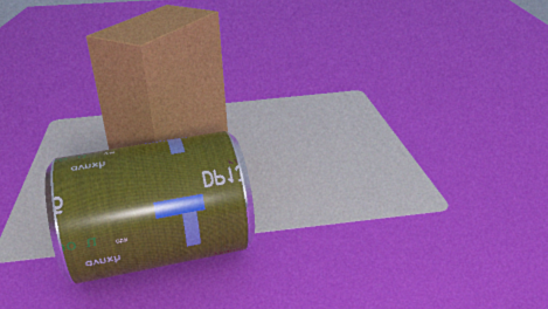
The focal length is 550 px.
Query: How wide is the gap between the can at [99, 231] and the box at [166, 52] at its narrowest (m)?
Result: About 0.008 m.
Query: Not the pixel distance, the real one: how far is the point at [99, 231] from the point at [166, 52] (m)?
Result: About 0.125 m.
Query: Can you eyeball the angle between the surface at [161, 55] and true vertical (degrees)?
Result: About 0°.
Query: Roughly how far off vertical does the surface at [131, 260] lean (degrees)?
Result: About 17°.
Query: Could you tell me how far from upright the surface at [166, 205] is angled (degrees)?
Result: About 31°.
